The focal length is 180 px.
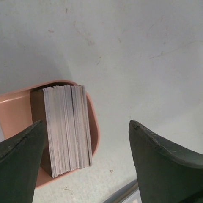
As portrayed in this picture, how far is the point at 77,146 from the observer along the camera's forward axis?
0.586ft

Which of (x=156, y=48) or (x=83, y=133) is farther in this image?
(x=156, y=48)

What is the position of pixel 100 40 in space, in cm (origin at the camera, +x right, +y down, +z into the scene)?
(-0.2, -8.7, 25.9)

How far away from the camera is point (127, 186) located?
28.1 centimetres

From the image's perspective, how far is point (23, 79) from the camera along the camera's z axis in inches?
8.21

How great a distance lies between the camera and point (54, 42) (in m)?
0.227

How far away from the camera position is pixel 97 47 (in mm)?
257

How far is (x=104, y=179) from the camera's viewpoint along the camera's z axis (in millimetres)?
262

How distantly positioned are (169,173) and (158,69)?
26.0 cm

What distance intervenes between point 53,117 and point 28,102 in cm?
6.1

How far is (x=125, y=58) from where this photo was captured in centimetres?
28.0

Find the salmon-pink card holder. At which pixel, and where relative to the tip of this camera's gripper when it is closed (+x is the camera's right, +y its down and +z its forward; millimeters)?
(14,110), offset (-88, -8, 52)

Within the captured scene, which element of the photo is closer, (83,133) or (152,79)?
(83,133)

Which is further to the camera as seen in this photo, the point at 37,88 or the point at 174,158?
the point at 37,88

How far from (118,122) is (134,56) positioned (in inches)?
4.18

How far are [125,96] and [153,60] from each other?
84mm

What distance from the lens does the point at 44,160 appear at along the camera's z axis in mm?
184

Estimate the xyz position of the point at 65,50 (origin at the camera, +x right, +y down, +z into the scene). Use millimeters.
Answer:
(-47, -67, 234)
